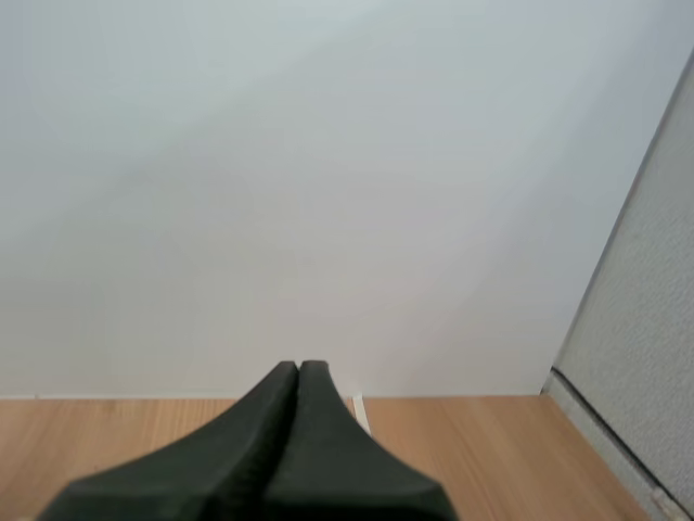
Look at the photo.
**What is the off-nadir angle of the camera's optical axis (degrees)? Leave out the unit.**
65

